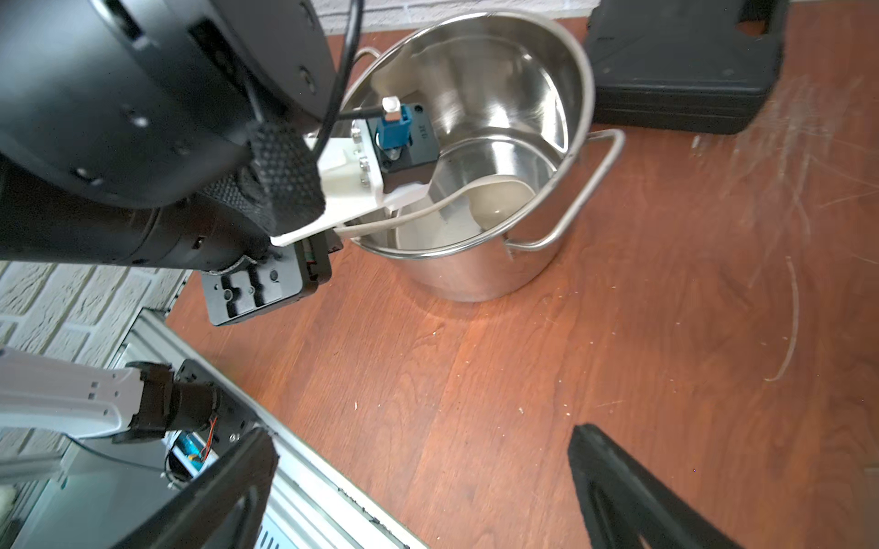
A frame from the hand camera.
Is the black case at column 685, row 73 sitting left or right of the fingertips?
A. right B. left
-> A. right
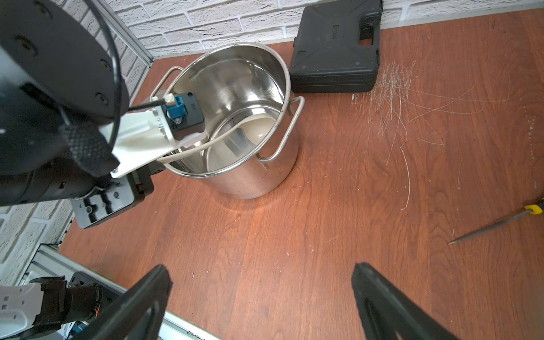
Is the steel pot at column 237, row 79 sitting left or right of the fingertips?
A. right B. left
-> B. left
